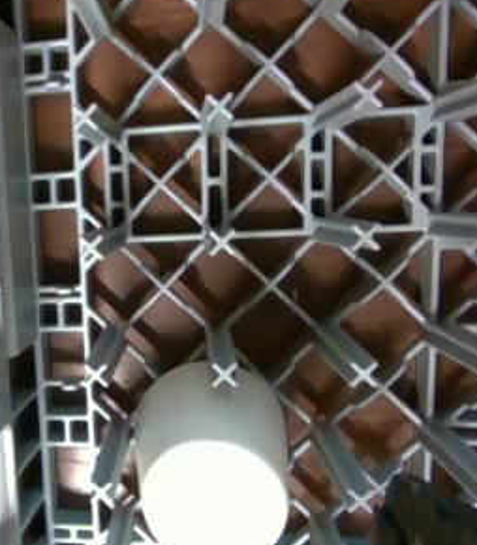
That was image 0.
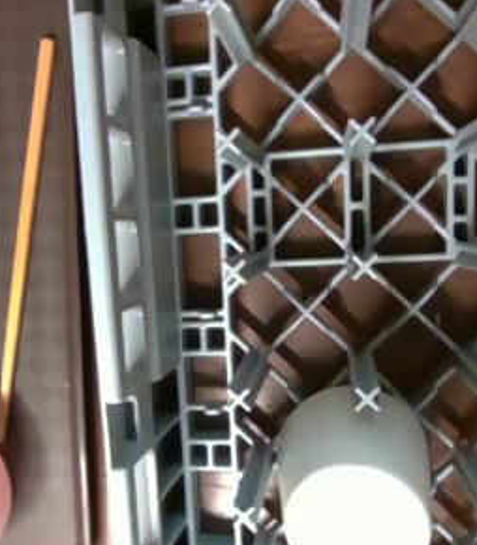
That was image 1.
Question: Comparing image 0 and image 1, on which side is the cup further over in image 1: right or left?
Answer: right

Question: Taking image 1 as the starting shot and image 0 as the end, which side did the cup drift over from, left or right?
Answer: right

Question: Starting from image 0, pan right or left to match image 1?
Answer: left

